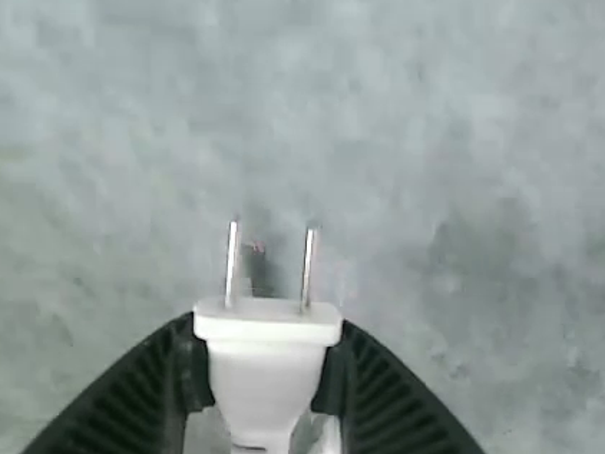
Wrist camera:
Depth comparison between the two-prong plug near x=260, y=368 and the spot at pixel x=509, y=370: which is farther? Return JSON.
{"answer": "spot at pixel x=509, y=370"}
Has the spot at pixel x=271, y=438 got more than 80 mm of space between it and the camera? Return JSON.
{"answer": true}
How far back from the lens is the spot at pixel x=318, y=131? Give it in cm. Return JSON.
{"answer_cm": 15.7}
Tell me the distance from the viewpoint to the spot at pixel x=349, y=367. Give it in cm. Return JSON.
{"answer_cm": 11.7}
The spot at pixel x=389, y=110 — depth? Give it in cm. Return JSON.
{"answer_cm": 15.3}
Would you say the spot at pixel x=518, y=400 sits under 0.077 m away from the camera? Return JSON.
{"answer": false}
